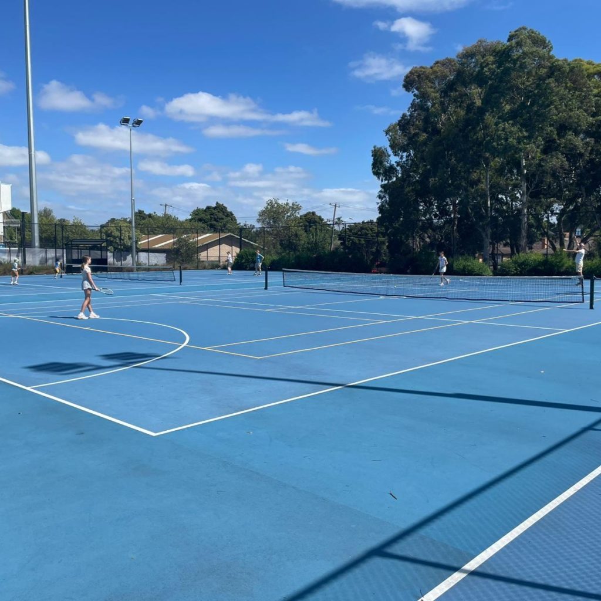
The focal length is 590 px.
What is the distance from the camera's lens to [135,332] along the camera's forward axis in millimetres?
14203

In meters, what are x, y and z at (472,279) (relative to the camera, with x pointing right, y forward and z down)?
(10.09, 34.84, -1.23)

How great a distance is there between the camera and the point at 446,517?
4.52m

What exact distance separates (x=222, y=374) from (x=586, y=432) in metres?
5.33

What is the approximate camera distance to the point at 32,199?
144 ft

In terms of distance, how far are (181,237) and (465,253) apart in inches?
1071

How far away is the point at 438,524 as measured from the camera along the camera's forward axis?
174 inches

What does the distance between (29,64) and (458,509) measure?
45.1 m

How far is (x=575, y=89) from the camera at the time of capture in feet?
128

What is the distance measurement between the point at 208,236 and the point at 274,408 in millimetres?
60220

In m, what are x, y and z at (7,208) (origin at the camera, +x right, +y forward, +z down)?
(-36.32, 73.56, -11.40)

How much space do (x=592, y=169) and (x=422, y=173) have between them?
11389 millimetres

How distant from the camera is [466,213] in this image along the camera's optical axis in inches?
1745

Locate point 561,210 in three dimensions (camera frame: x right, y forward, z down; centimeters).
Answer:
(1969, 4462, -674)

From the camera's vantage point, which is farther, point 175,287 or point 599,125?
point 599,125

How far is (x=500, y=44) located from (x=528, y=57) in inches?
121

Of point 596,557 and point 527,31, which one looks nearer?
point 596,557

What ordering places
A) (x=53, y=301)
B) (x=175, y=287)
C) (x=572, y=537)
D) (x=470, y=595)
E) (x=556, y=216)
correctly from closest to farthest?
(x=470, y=595) < (x=572, y=537) < (x=53, y=301) < (x=175, y=287) < (x=556, y=216)

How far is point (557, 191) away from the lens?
4125cm

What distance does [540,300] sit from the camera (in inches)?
872

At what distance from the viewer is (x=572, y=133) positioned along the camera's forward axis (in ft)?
124

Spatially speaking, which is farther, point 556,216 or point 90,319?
point 556,216

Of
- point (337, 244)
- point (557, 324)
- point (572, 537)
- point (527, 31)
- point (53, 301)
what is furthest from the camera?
point (337, 244)
